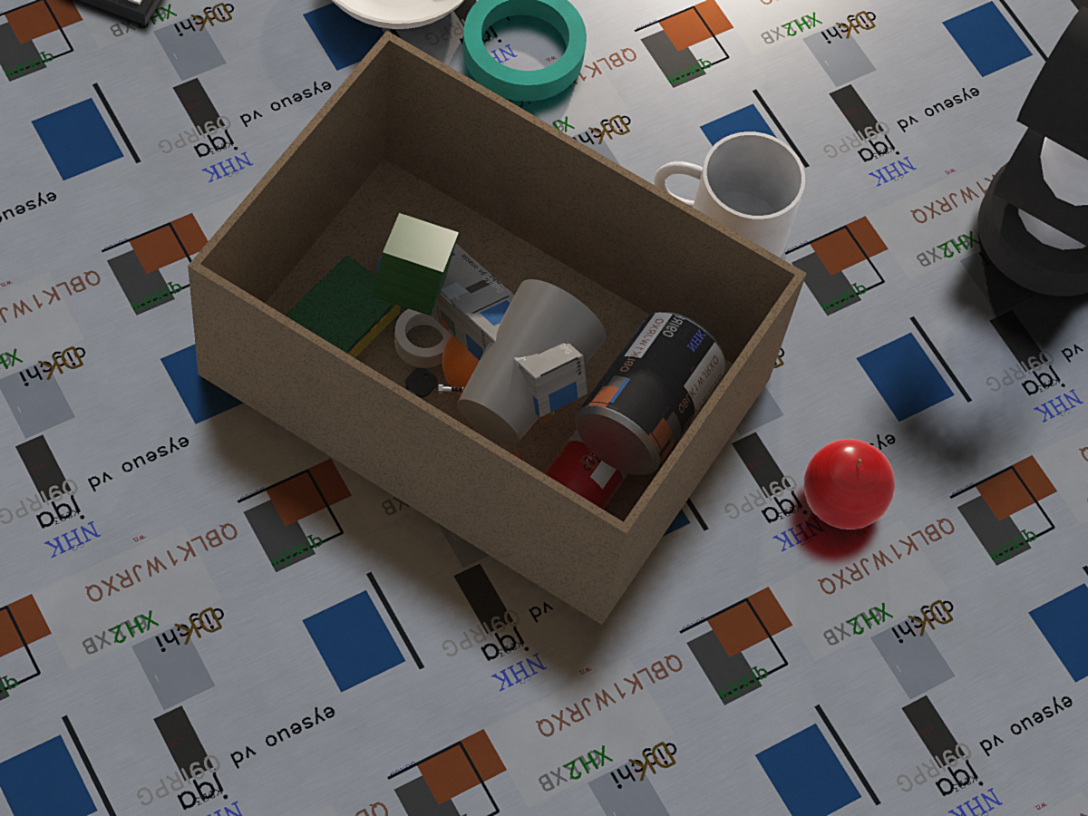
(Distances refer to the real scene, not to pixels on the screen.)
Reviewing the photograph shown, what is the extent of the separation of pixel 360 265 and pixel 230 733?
1.304 feet

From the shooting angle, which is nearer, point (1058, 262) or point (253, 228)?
point (253, 228)

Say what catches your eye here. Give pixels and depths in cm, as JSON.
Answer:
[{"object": "cup", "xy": [523, 335], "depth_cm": 179.9}, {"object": "key", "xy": [421, 383], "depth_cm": 193.3}]

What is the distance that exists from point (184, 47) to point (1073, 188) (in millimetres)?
755

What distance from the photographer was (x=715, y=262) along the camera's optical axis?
1864 millimetres

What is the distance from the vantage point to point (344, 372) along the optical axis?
176.5cm

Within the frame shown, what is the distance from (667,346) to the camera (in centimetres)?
182.7

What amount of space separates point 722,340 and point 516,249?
19.0 centimetres

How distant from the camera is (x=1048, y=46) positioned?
2145 millimetres

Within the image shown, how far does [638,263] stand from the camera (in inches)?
75.99

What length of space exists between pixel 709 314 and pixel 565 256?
0.452 ft

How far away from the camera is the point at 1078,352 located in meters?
2.003

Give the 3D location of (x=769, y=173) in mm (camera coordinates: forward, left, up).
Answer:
(2006, -187, 194)

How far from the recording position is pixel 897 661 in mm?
1863

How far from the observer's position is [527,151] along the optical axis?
1895 millimetres

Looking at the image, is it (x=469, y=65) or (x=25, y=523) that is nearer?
(x=25, y=523)

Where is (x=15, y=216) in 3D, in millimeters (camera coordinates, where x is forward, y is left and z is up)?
(1980, 432, 157)
